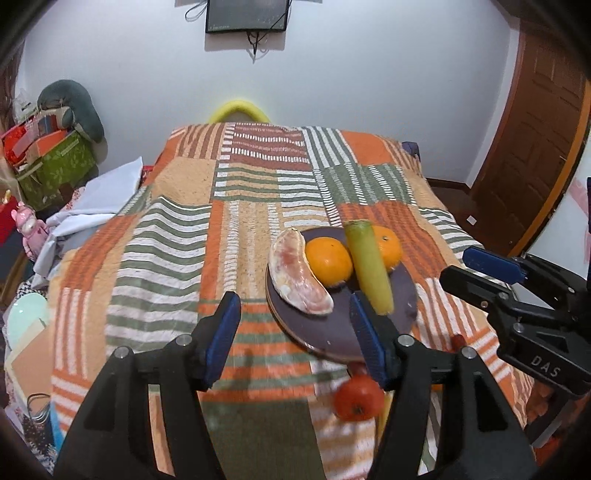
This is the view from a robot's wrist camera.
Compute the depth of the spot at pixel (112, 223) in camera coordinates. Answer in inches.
Its depth is about 11.5 in.
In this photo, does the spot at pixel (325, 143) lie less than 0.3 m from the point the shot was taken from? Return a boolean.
False
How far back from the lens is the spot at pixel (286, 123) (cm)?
Looks like 120.0 cm.
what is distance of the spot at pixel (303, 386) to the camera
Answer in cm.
Roughly 18.7 cm from the viewpoint.
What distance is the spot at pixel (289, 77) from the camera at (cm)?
The spot at pixel (289, 77) sits about 99.8 cm away.
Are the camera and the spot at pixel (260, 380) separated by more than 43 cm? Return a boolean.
False
